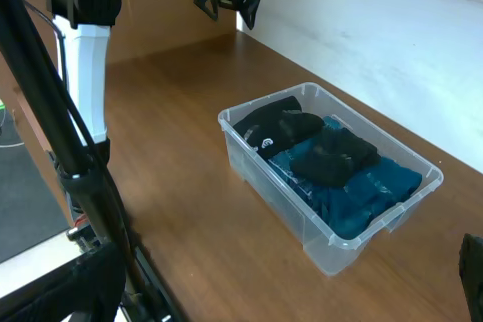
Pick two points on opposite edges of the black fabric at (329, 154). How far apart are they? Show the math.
Real size ~ 11.1 cm
Opposite edges: (314, 139), (351, 176)
Size in the image = sqrt((351 - 314)**2 + (176 - 139)**2) = 52 px
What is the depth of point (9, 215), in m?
1.543
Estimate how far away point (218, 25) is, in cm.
128.1
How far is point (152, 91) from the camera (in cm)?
96.5
